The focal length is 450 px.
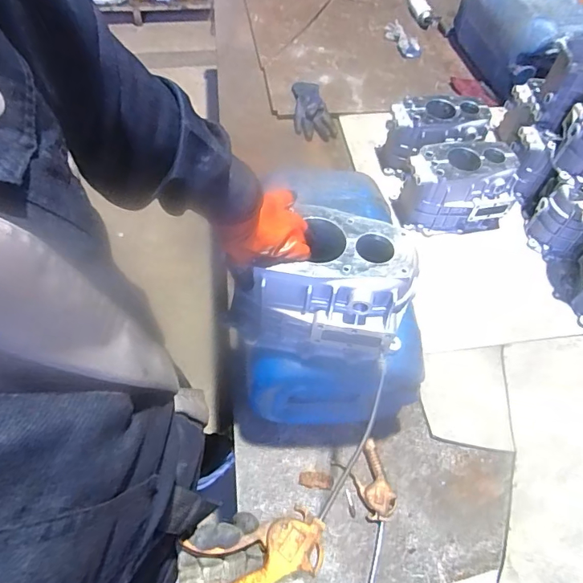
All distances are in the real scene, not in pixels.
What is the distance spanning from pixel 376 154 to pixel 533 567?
98.4 centimetres

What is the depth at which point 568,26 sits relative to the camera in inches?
47.03

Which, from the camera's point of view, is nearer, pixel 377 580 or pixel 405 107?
pixel 377 580

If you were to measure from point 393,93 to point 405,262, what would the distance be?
98.5 centimetres

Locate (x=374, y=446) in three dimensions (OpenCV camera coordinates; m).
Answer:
(0.151, 0.281, 0.817)

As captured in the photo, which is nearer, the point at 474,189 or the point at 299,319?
the point at 299,319

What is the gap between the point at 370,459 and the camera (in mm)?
805

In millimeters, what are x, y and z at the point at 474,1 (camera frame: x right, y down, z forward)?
(574, -913, 1413)

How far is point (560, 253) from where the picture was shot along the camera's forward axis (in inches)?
41.22

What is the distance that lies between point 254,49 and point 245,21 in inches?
7.56

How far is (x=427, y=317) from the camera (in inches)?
38.71

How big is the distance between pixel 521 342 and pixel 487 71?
91.6cm

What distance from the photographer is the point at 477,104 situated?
3.661 feet

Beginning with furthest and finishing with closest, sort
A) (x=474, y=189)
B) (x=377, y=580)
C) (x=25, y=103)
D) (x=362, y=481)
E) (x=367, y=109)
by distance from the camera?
(x=367, y=109) > (x=474, y=189) > (x=362, y=481) > (x=377, y=580) > (x=25, y=103)

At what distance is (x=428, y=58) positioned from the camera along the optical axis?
1.499m

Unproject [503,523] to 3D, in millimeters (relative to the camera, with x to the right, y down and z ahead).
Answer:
(358, 392, 760)

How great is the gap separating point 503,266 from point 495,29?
81.1 cm

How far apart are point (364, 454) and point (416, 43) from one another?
1372mm

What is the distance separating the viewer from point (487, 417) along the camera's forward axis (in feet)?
2.809

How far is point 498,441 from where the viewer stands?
2.734 feet

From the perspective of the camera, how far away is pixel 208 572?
0.391 m

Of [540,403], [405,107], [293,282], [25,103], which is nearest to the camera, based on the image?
[25,103]

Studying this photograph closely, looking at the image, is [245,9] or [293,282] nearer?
[293,282]
